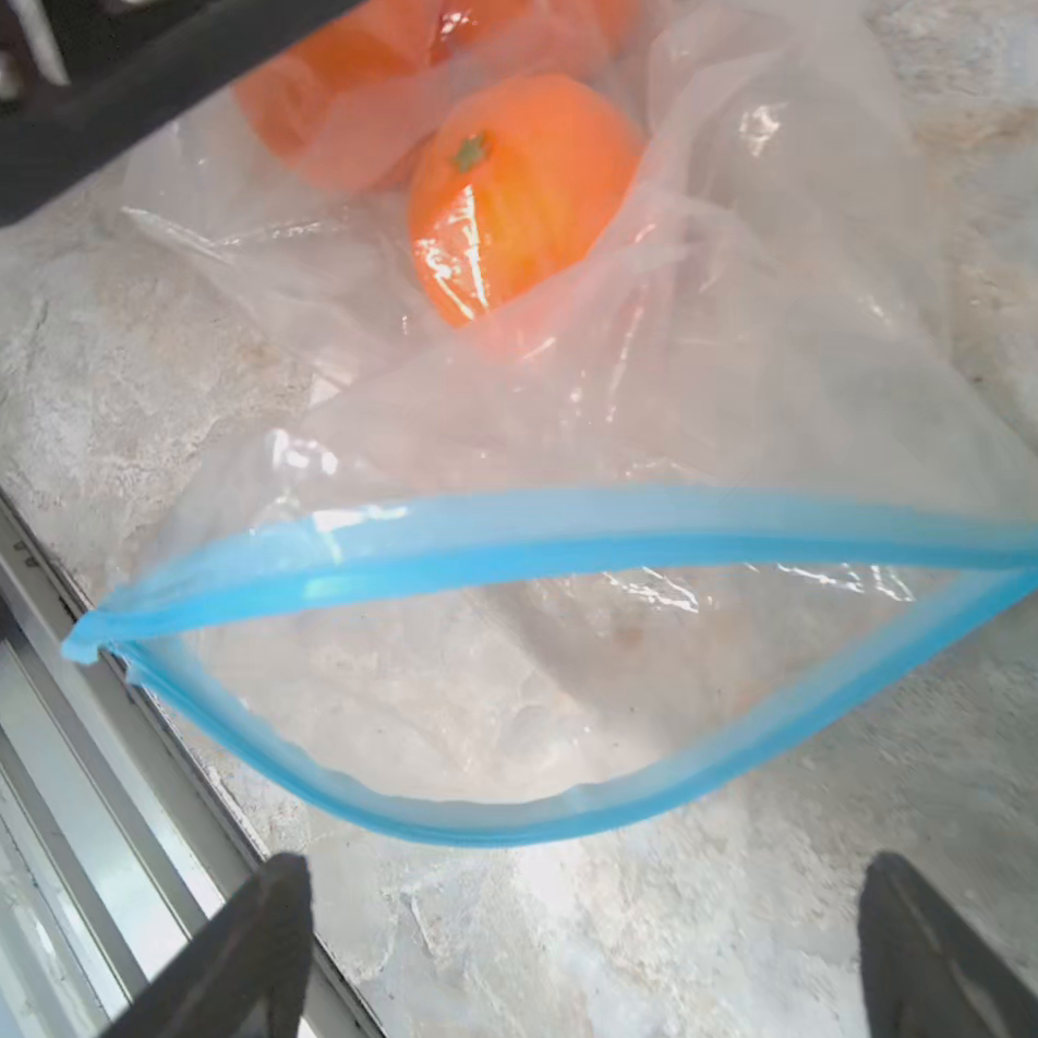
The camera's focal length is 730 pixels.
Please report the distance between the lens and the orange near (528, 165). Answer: Looks like 211 mm.
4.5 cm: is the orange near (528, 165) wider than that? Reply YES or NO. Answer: YES
